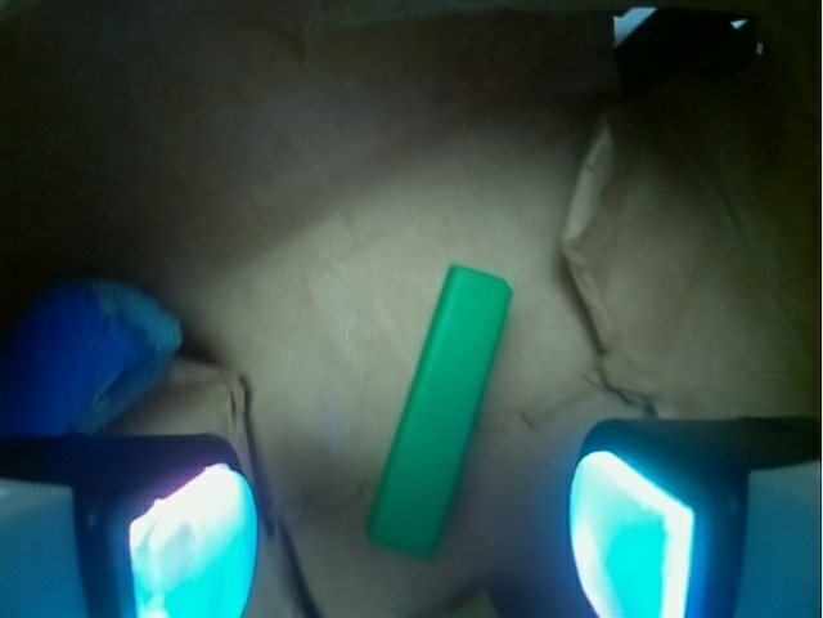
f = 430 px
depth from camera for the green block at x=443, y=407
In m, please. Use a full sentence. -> In camera coordinates, the green block at x=443, y=407 has a depth of 0.09 m.
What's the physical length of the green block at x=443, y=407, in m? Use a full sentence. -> The real-world length of the green block at x=443, y=407 comes to approximately 0.06 m.
